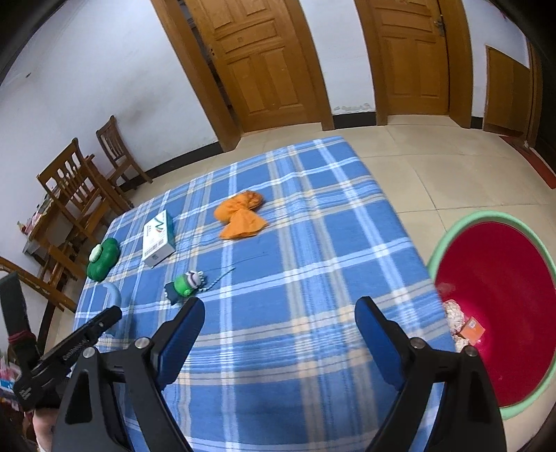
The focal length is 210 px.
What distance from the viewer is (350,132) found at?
55.54 inches

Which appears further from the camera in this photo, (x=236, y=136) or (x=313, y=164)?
(x=236, y=136)

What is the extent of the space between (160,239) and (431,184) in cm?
120.9

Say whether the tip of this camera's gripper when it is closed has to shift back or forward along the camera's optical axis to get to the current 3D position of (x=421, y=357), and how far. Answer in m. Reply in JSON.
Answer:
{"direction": "back", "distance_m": 0.071}

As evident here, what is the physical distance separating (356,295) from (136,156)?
247.4 cm

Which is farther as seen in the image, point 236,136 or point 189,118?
point 236,136

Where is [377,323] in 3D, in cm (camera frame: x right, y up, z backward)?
(4.4, -3.7, -8.3)

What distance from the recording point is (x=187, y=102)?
137.7cm

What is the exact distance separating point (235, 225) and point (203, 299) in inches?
3.52

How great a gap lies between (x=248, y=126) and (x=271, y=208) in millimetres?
1950

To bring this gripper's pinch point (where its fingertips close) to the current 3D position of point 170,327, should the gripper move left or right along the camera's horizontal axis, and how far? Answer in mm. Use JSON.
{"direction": "left", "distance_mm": 49}

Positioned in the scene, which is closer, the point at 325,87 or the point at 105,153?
the point at 325,87

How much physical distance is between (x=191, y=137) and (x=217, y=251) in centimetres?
186.7

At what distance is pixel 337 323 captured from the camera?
153mm

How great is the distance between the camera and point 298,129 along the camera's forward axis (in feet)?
5.46

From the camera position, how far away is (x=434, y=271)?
17.7cm

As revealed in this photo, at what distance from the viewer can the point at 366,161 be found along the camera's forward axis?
114.6cm

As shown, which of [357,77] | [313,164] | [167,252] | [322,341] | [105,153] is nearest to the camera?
[322,341]

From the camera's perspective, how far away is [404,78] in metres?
1.16

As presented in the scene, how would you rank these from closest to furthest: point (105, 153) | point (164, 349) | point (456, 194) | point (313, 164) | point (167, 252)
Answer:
point (164, 349) < point (167, 252) < point (313, 164) < point (456, 194) < point (105, 153)

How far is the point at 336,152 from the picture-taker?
29.8cm

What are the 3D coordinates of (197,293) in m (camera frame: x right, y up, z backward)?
(-0.087, -0.055, -0.212)

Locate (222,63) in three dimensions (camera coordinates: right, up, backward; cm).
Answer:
(-49.2, 156.5, -133.5)

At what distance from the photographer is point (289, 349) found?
0.496 feet

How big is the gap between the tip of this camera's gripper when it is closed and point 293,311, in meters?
0.05

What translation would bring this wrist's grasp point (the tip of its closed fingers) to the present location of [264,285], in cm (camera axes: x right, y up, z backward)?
(-1.4, -0.4, -6.5)

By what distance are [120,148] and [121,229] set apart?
80.08 inches
